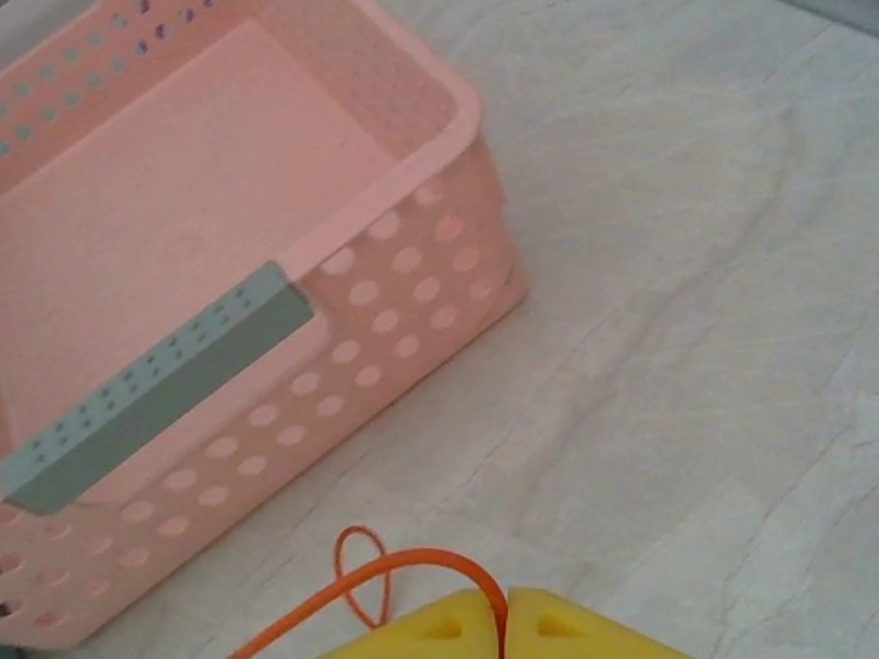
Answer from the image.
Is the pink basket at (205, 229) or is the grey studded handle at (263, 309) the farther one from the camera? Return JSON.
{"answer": "pink basket"}
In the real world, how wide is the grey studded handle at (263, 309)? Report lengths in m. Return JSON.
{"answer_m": 0.016}
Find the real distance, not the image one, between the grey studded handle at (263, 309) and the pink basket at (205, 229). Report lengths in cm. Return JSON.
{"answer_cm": 17.2}
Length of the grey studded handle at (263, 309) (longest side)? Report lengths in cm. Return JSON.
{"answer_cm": 7.8}
